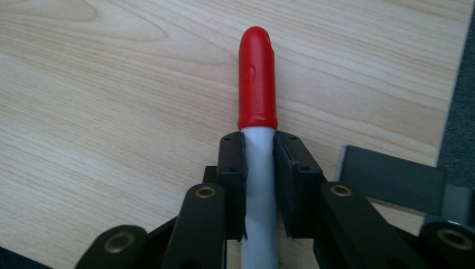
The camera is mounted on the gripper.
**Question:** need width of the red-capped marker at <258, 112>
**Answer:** roughly 1.3 centimeters

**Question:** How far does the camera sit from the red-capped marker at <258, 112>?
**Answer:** roughly 8.9 centimeters

